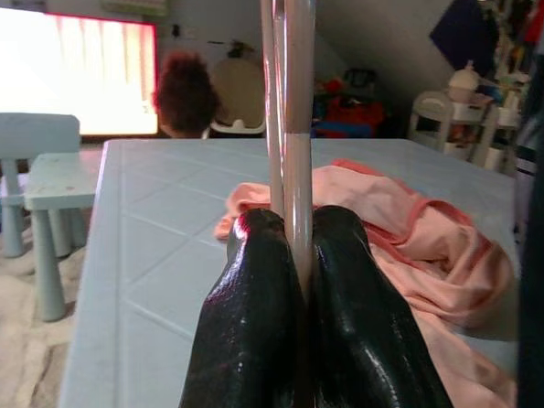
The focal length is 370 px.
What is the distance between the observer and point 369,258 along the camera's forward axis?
0.072 m

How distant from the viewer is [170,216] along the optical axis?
41.3cm

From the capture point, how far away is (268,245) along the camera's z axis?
0.072m

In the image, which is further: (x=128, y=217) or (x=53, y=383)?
(x=53, y=383)

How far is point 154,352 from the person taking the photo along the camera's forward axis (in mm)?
223

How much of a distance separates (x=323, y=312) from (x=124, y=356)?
0.634 ft

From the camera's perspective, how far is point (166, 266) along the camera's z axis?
0.314 metres

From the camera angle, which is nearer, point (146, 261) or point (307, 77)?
point (307, 77)

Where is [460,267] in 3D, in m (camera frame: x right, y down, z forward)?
(0.139, 0.047, 0.276)

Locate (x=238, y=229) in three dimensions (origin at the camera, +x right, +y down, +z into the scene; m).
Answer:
(-0.008, 0.006, 0.084)

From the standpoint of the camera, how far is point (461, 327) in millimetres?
264

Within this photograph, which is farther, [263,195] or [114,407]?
[263,195]

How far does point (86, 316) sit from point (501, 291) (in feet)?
0.952

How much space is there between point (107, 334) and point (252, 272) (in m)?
0.209

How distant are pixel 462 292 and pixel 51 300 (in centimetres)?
131.6

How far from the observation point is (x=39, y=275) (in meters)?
1.184

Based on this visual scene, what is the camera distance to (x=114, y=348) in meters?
0.223
